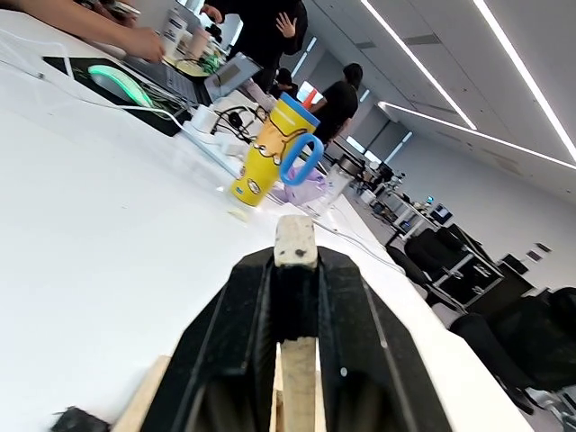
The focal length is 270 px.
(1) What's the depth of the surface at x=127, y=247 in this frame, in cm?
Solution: about 27.2 centimetres
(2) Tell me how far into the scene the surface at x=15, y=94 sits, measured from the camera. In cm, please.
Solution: about 34.7 centimetres
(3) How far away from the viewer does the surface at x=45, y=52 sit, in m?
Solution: about 0.496 metres
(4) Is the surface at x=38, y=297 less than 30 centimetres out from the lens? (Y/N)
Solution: Y
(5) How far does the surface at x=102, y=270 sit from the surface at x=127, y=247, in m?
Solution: about 0.040 metres
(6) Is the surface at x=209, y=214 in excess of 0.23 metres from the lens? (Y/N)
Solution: Y
